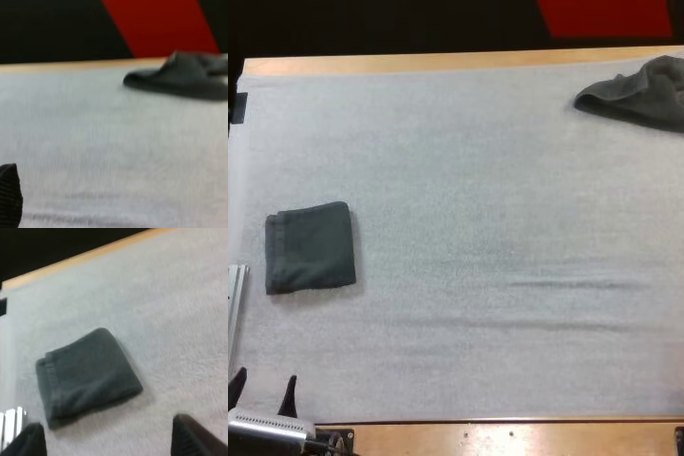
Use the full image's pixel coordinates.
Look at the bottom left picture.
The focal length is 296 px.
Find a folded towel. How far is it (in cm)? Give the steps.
Pixel: (85, 376)
Edges: (41, 395), (126, 357)
Size in the image = √((126 - 41)² + (395 - 357)²) = 93 px
True size ≈ 14.3 cm
Depth = focal length × true size / size in the image = 296 × 14.3 / 93 = 45.5 cm
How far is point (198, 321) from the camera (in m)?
0.480
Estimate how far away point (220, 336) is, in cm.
44.7
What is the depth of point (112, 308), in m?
0.563
